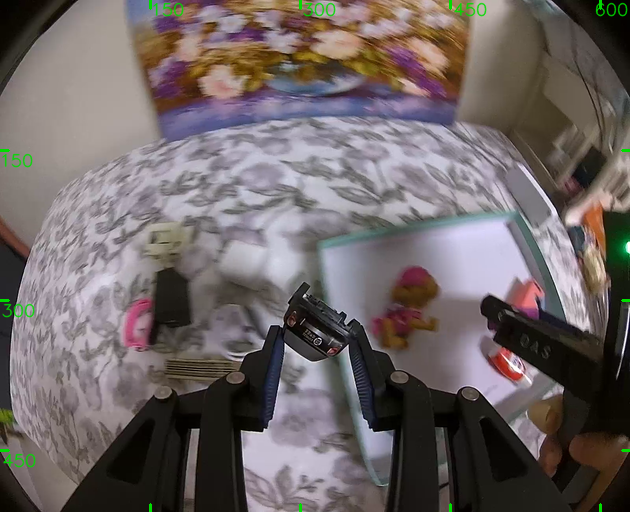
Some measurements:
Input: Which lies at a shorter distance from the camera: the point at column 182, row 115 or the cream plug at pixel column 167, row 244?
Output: cream plug at pixel column 167, row 244
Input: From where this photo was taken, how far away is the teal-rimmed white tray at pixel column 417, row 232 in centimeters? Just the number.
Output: 24.1
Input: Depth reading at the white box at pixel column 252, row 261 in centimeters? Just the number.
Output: 22.5
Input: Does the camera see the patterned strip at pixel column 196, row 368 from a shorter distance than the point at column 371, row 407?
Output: no
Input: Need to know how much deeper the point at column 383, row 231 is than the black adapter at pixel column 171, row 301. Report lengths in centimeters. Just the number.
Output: 3.3
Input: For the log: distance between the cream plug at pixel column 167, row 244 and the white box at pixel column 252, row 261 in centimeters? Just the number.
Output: 11.5
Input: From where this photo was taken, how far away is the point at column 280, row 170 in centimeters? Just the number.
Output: 30.6
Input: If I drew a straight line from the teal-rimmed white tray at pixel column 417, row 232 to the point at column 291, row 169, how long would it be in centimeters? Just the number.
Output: 18.2
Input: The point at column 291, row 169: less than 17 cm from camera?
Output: no
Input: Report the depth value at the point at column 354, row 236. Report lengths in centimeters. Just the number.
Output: 22.7
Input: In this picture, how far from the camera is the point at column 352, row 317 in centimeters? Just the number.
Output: 22.2
